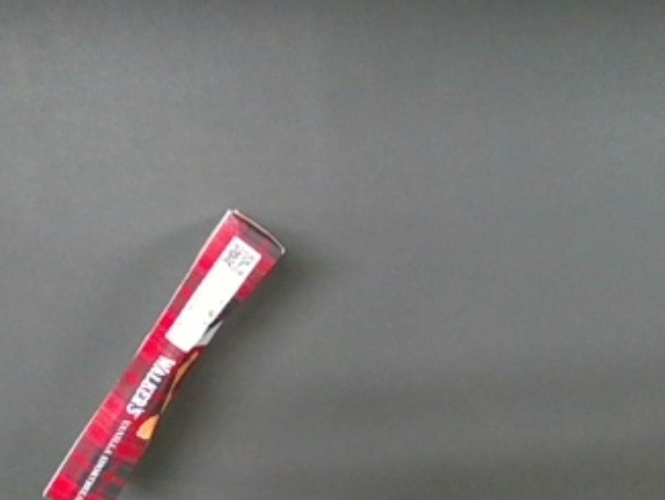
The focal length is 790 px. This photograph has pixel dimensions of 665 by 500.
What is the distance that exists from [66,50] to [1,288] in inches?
6.57

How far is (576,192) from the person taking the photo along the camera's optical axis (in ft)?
1.88

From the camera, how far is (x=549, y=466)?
58.2 centimetres

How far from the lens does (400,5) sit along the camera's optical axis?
552 mm

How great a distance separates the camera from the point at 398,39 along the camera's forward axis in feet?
1.82

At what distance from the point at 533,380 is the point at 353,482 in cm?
14.7

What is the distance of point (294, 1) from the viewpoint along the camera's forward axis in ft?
1.79

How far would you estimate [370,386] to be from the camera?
562 mm

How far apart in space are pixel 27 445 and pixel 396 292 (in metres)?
0.28

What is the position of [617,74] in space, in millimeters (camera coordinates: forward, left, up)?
(573, -189, 116)

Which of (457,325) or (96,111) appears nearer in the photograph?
(96,111)

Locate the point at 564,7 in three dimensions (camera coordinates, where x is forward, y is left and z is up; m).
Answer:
(0.565, -0.151, 0.158)

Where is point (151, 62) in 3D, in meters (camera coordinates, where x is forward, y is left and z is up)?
(0.535, 0.121, 0.124)

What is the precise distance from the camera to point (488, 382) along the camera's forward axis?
0.57m

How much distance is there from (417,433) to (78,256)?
0.888 ft

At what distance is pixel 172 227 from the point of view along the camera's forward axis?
54.0 centimetres

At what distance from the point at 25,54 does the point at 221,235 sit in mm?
194

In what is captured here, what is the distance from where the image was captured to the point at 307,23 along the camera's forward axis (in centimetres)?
54.6

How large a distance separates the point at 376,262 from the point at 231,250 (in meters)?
0.13

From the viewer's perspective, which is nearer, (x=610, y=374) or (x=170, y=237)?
(x=170, y=237)

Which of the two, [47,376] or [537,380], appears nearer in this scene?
[47,376]
